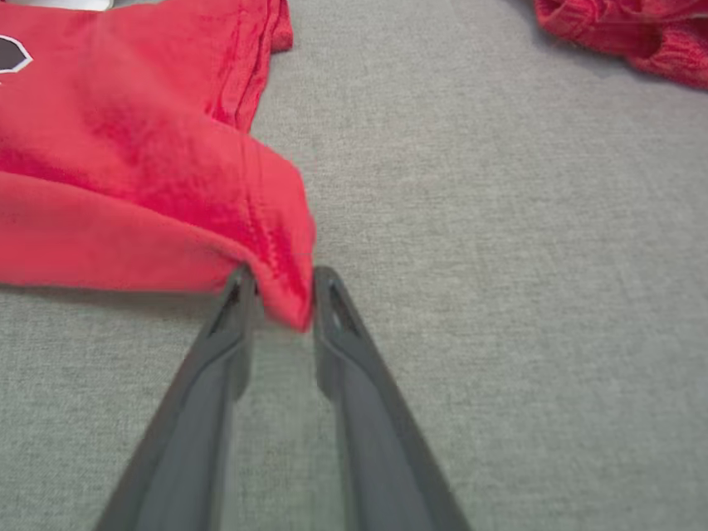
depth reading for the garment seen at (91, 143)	14.2 centimetres.
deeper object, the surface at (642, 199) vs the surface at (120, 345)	The surface at (642, 199).
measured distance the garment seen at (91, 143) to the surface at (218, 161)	6.5 centimetres.
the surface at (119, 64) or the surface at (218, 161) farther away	The surface at (119, 64).
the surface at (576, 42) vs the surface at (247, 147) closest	The surface at (247, 147).
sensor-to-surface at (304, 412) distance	12.8 centimetres.
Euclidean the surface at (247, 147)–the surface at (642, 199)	15.7 centimetres.
